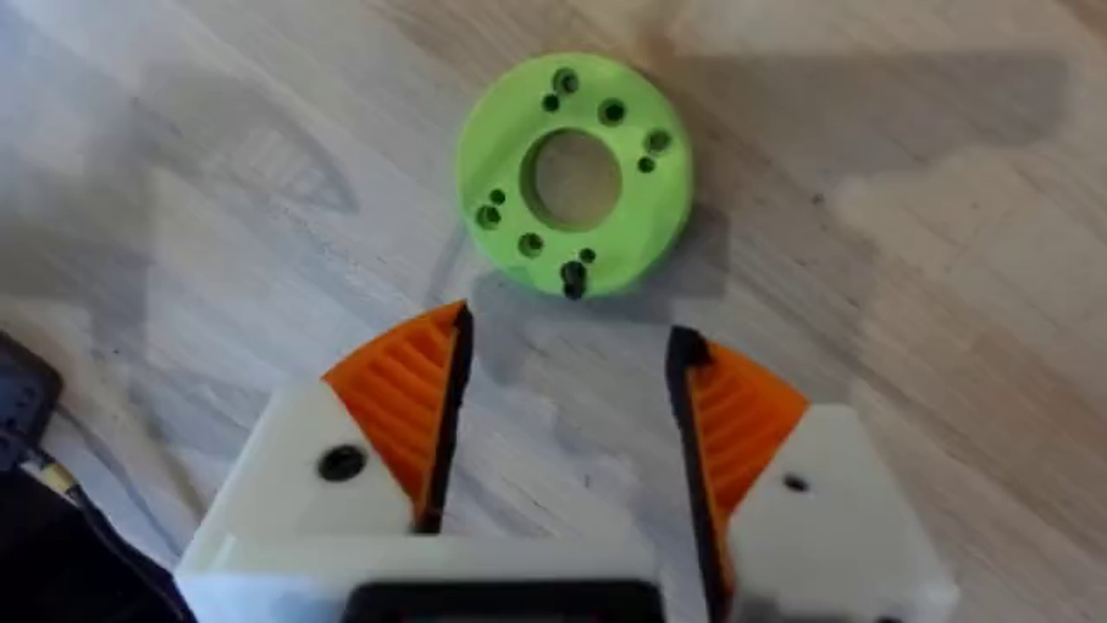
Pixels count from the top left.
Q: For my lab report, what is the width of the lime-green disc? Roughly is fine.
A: 86 millimetres
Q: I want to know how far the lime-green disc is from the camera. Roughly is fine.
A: 225 millimetres
